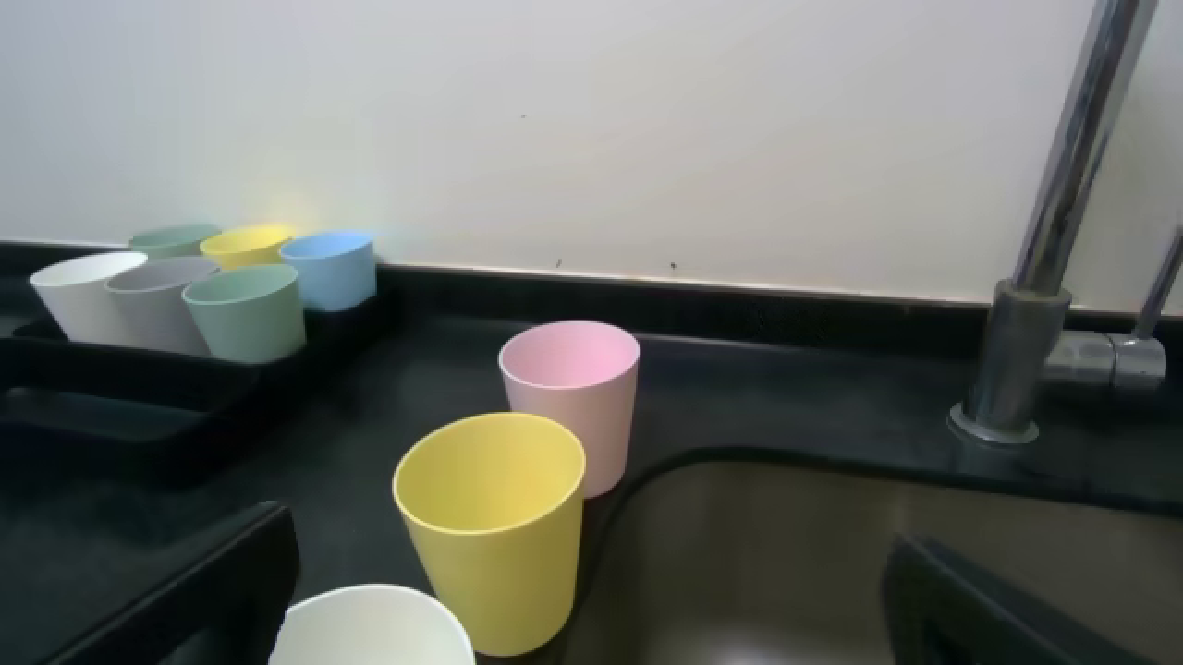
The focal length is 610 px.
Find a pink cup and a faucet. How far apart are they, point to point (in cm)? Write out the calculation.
Pink cup: at (572, 399), depth ≈ 31.3 cm
Faucet: at (1069, 204), depth ≈ 33.7 cm
Offset in the image plane ≈ 30.0 cm
Depth offset = 33.7 − 31.3 = 2.4 cm
Distance = √(offset in the image plane² + depth offset²) = √(30.0² + 2.4²) = 30.1 cm
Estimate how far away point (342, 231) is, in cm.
57.4
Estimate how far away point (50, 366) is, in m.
0.481
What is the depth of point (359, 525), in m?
0.340
